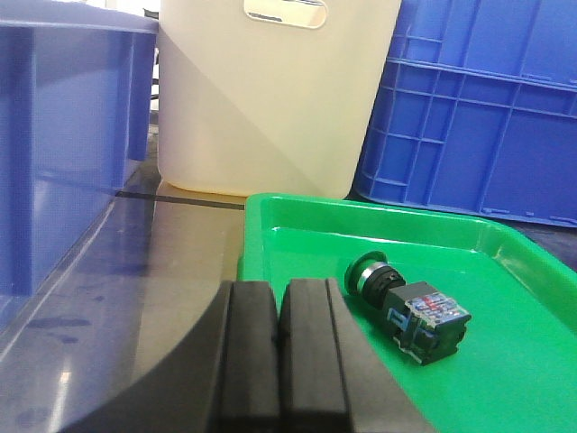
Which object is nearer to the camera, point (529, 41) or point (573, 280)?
point (573, 280)

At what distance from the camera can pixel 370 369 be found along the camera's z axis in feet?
0.256

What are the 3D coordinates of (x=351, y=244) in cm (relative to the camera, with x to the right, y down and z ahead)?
(6.8, 4.4, 41.0)

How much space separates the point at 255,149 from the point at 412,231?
176 millimetres

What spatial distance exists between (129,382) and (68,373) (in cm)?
3.0

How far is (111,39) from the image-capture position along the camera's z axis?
336 mm

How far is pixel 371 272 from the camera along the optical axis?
30.5cm

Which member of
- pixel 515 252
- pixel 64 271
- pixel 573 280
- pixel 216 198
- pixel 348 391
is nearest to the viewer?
pixel 348 391

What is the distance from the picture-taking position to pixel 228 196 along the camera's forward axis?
1.585ft

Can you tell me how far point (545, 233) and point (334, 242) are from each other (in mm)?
291

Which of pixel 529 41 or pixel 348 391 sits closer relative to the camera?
pixel 348 391

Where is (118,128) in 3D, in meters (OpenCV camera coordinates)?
(-0.141, -0.060, 0.396)

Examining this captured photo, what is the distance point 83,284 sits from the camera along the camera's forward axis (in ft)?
0.951

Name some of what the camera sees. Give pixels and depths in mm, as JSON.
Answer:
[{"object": "green button", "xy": [370, 272], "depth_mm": 305}, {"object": "green tray", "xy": [505, 361], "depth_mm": 280}]

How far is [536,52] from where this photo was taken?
48.0cm

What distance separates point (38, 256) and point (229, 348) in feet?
0.721

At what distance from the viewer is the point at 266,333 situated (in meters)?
0.089

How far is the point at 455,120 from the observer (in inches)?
19.51
